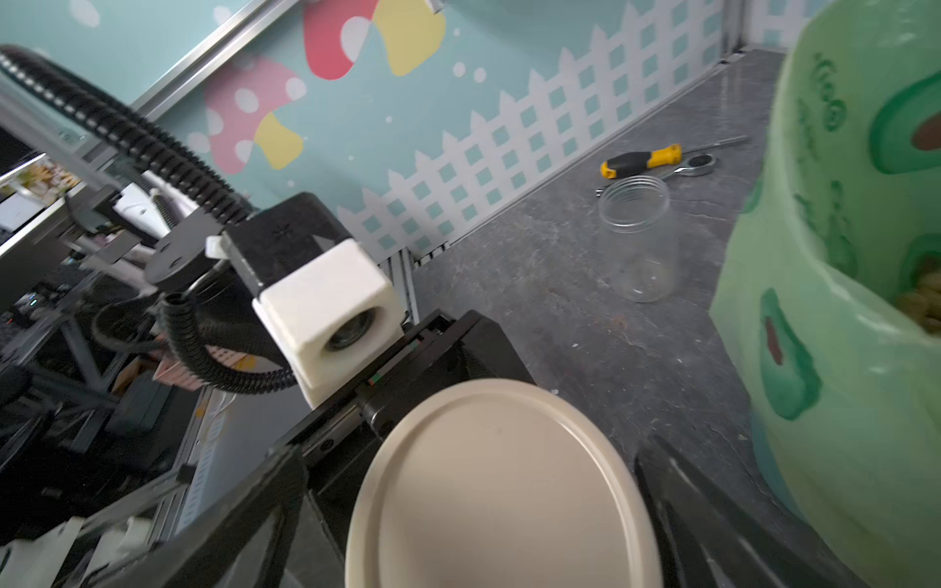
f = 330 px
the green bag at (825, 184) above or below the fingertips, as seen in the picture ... above
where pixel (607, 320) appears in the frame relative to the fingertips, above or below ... above
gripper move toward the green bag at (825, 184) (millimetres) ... 184 to the right, then 55 up, then 110 forward
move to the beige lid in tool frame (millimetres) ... 9 to the right, then 2 down, then 6 back
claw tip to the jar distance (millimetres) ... 303
